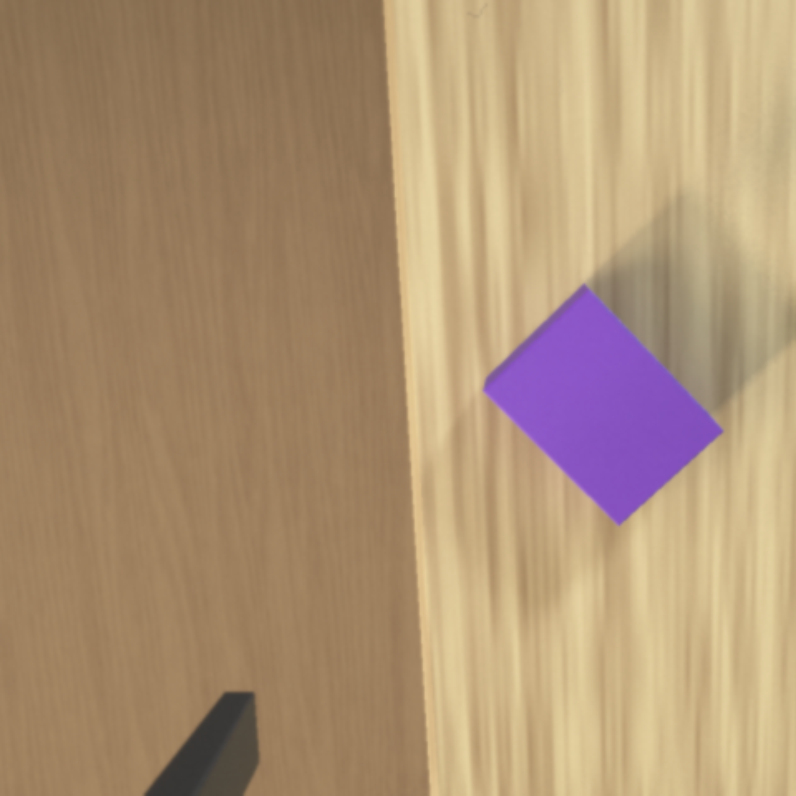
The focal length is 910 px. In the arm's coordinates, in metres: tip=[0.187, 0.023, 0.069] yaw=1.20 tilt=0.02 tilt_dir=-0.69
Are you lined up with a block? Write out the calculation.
Block: pixel (601, 405)
Where the gripper would land: (576, 566)
Error right in the image ≈ 0.004 m
Error up in the image ≈ 0.036 m
Image right, in the arm's axes = (cos(yaw), sin(yaw)) = (cos(1.20), sin(1.20)) = (0.362, 0.932)
Image up, in the arm's axes = (-sin(yaw), cos(yaw)) = (-0.932, 0.362)
Move = error right · image right + error up · image up = 0.004 · (0.362, 0.932) + 0.036 · (-0.932, 0.362) = (-0.032, 0.017) m
New position = tip + move = (0.187, 0.023) + (-0.032, 0.017) = (0.155, 0.040) m
Length of the move = √((-0.032)² + 0.017²) = 0.036 m
Lined up (within 0.02 m)? 0.036 ≥ 0.02, so no
